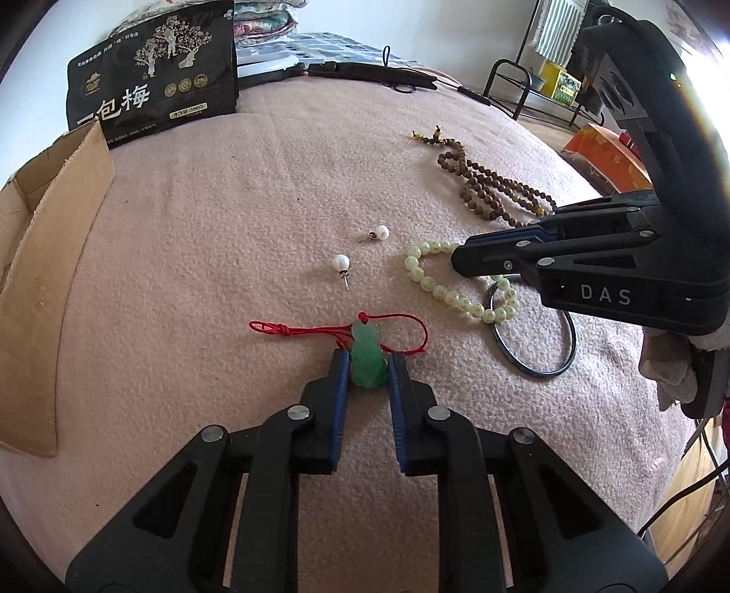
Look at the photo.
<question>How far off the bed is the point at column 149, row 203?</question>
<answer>It's 0.0 inches up.</answer>
